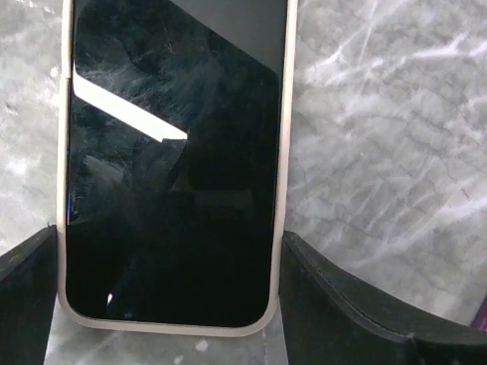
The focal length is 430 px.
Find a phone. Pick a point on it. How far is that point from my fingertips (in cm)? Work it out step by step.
Where the fingertips would meet: pixel (170, 240), depth ≈ 14.9 cm
Phone: pixel (180, 21), depth ≈ 14.8 cm
Ahead = object depth - fingertip depth = 14.8 - 14.9 = -0.1 cm
Right of the fingertips ≈ 0.4 cm
Down from the fingertips ≈ -7.5 cm
Total distance = √(ahead² + right² + down²) = √((-0.1)² + 0.4² + (-7.5)²) = 7.5 cm
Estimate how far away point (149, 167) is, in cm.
15.0
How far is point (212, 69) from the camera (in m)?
0.148
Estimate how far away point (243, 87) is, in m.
0.147
